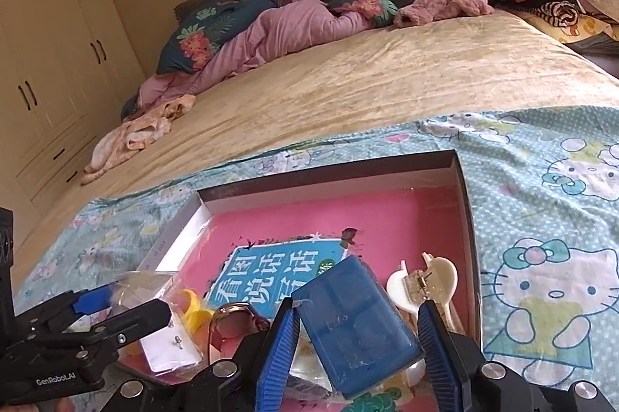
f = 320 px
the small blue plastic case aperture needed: 0.030 meters
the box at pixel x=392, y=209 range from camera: 0.292 meters
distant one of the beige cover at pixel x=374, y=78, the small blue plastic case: the beige cover
